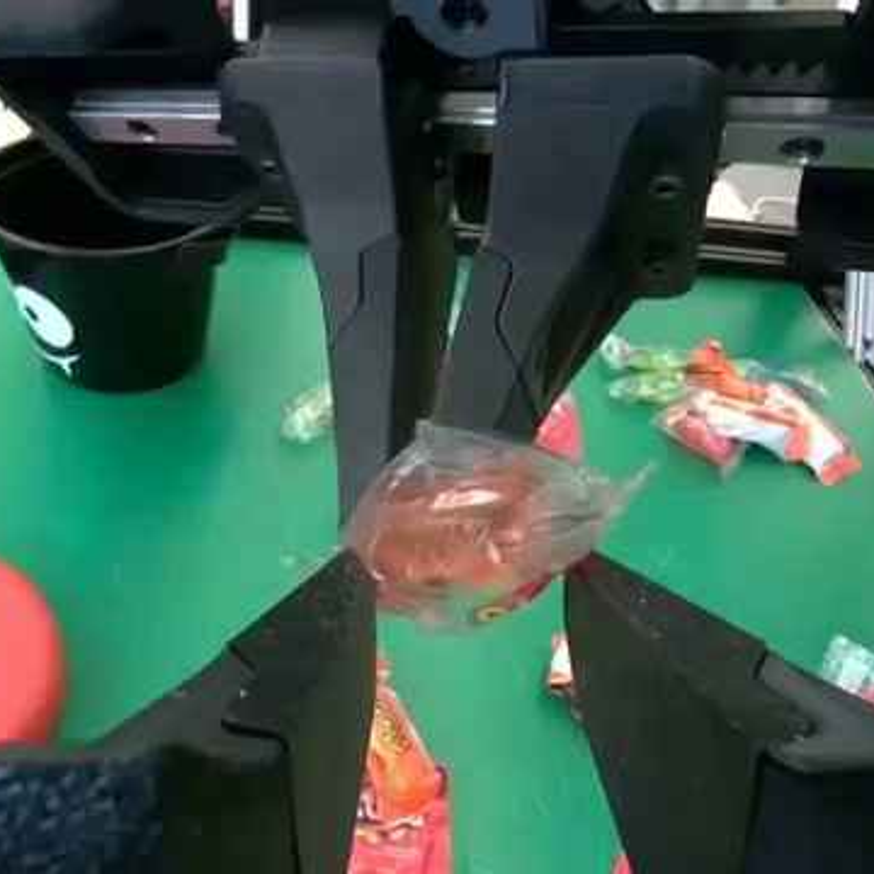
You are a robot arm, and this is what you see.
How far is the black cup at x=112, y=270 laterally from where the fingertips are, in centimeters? Close to 16.7 centimeters to the left.
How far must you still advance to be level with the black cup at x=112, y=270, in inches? Approximately 13.1 inches.
